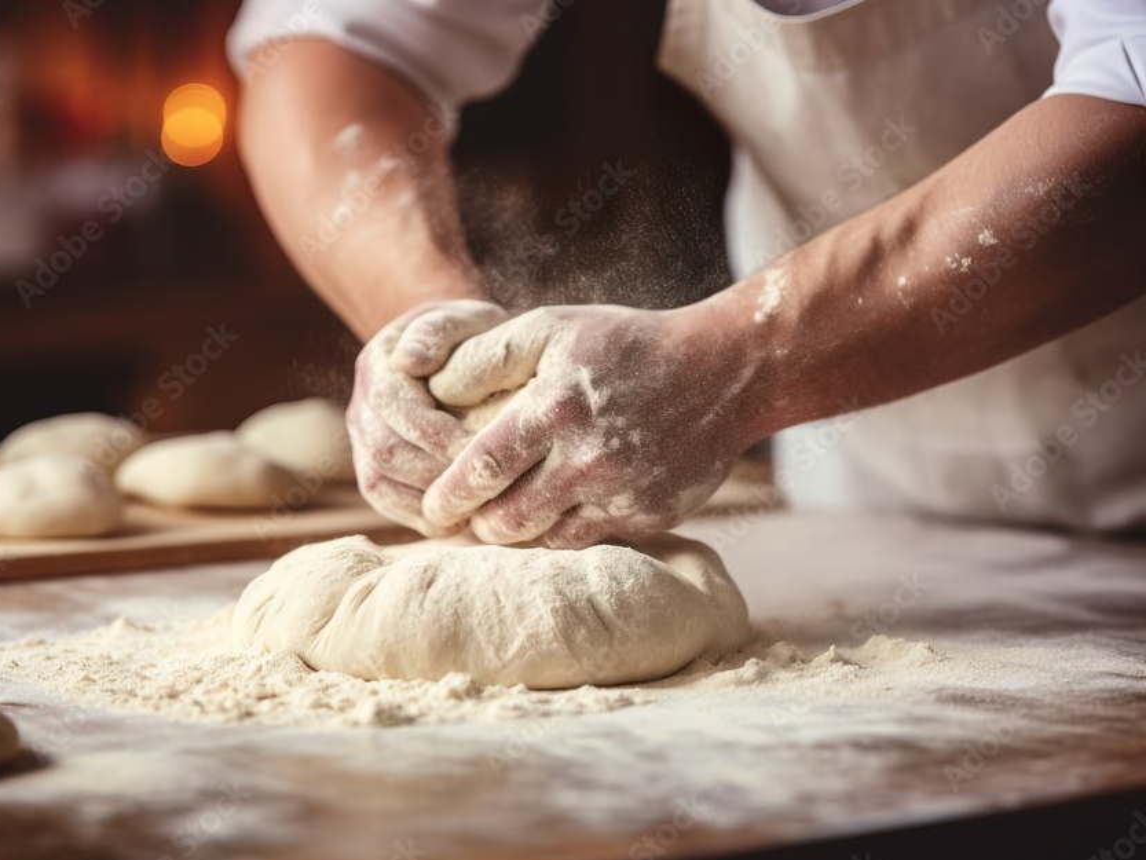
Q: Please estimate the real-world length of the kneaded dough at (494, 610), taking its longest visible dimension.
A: 225 mm
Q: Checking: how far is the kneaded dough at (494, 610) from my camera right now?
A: 878 mm
